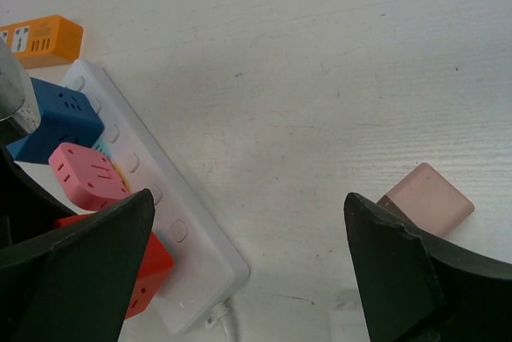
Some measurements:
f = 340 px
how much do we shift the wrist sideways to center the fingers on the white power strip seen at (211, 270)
left by 3.3 cm
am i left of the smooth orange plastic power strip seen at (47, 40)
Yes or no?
no
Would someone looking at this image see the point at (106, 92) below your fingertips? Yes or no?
no
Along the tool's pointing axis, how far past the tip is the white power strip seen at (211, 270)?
1.9 cm
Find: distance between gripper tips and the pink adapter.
18.1 cm
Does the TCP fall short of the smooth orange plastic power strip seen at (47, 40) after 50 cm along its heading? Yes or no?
no
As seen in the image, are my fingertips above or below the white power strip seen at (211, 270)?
above
